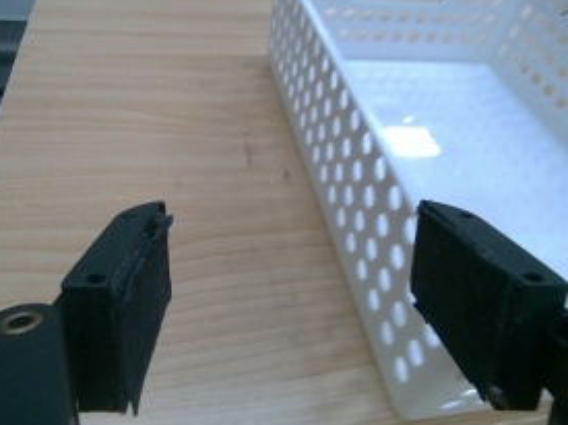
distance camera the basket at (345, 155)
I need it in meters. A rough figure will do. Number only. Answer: 0.20
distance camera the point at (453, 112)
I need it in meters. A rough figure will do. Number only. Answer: 0.34
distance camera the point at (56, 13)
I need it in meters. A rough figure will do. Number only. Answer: 0.35
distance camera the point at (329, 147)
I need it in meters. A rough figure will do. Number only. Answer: 0.22
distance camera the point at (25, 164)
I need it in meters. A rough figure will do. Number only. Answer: 0.24
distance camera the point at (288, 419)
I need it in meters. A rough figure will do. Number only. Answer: 0.17
